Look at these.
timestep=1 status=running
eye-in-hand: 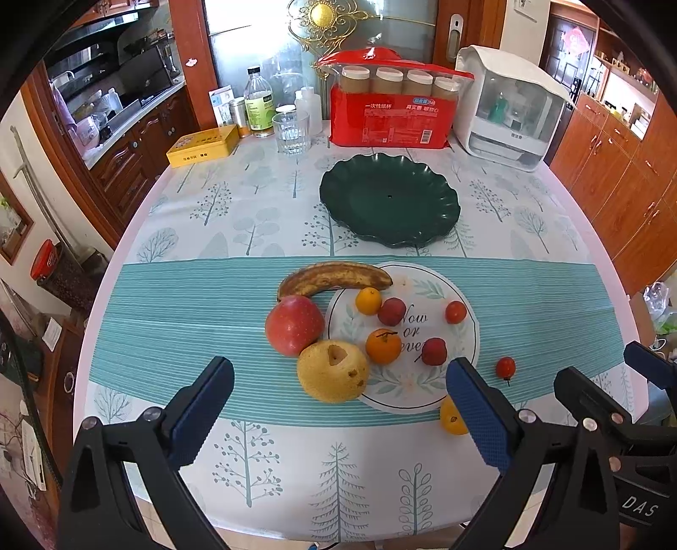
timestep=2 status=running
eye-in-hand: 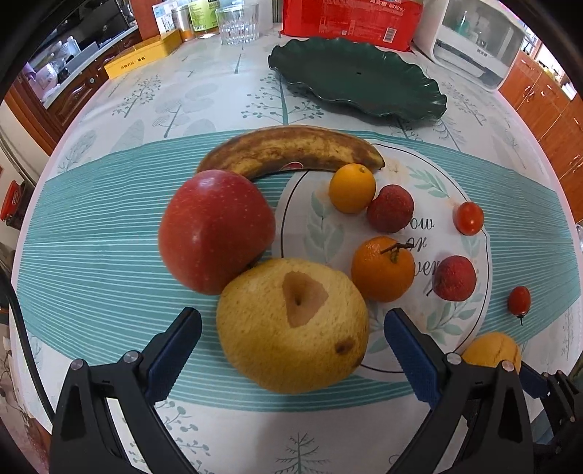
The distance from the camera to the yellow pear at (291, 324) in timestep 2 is 8.2 cm.
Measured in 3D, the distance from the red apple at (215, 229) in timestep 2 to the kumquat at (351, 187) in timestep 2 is 8.8 cm.
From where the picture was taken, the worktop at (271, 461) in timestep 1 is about 23.1 cm away.
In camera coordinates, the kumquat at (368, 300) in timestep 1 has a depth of 29.9 cm.
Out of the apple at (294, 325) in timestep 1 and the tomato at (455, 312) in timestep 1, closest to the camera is the apple.
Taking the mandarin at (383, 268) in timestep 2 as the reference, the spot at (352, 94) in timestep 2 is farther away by 9.1 cm.
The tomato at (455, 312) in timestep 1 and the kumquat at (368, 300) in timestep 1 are 11.3 cm apart.
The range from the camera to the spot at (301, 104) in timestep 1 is 50.0 cm.
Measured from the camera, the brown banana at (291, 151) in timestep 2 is 14.5 cm away.
